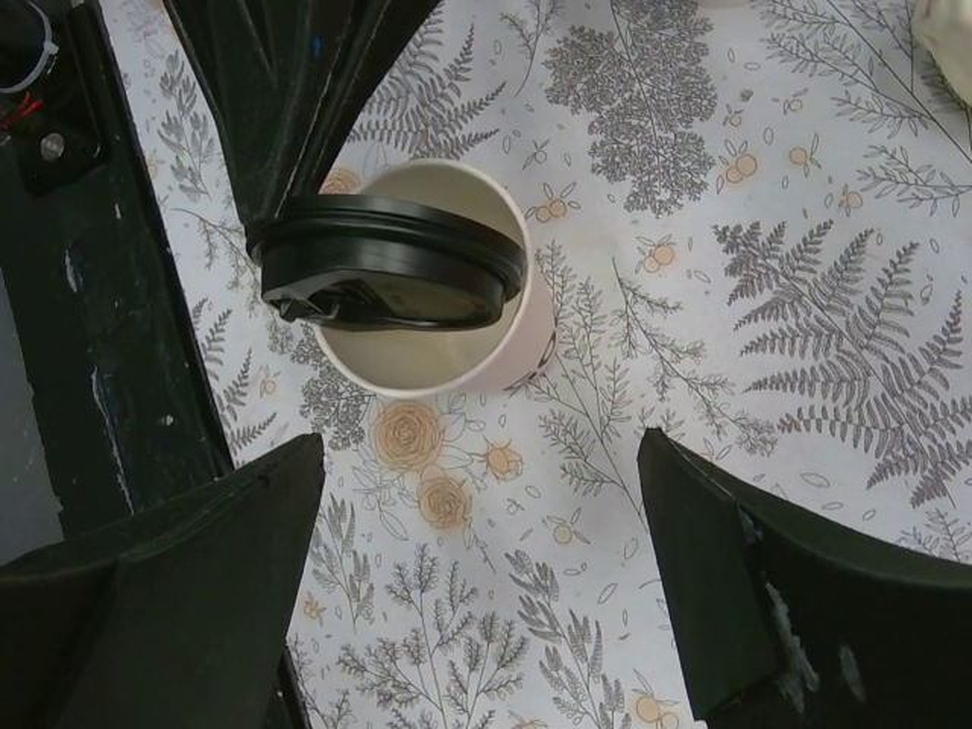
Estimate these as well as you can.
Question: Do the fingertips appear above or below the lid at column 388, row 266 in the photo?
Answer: Below

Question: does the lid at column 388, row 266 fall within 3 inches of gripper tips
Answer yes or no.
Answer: Yes

